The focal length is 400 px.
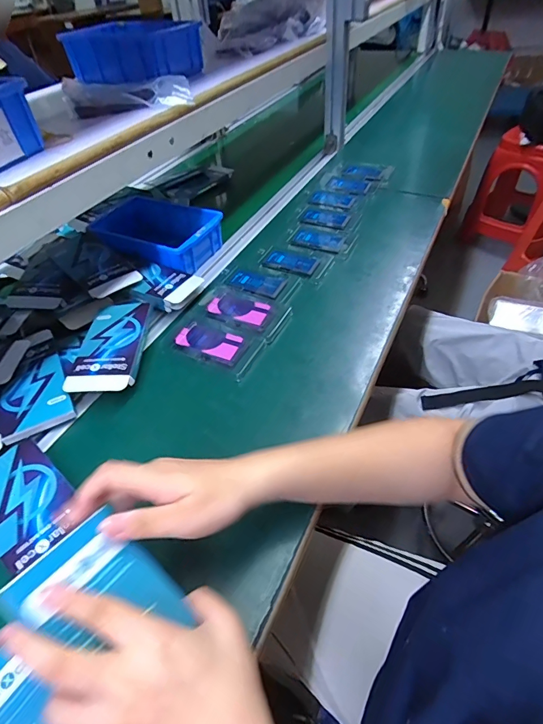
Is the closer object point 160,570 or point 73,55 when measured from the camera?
point 160,570

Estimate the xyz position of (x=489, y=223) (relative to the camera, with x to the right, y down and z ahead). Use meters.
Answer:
(0.917, -0.581, 1.676)

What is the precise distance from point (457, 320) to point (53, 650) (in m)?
0.828

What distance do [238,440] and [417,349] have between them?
550 mm

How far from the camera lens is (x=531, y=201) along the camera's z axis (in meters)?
1.862

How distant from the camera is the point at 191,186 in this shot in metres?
0.857

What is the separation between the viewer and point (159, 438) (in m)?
0.455

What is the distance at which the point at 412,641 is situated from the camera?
0.293 meters

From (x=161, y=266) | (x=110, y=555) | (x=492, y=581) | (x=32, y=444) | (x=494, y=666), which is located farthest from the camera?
(x=161, y=266)

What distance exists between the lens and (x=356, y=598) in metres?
0.510

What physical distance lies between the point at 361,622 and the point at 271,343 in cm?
36.6

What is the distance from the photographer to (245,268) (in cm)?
64.1

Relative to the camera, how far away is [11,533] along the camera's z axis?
365 millimetres

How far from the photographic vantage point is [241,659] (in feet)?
0.829

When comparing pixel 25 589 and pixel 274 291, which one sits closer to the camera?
pixel 25 589

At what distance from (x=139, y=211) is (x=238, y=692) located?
69.1 centimetres

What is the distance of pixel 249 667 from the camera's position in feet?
0.826

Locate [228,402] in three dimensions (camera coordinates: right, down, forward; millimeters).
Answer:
(-51, 48, 470)

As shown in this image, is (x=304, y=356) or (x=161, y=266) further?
(x=161, y=266)

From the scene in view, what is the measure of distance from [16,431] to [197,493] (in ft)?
0.877

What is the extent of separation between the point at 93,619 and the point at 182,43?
733mm

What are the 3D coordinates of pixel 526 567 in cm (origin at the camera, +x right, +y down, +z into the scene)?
(14.6, 11.7, 22.8)

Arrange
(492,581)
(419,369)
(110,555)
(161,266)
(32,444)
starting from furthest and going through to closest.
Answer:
1. (419,369)
2. (161,266)
3. (32,444)
4. (110,555)
5. (492,581)
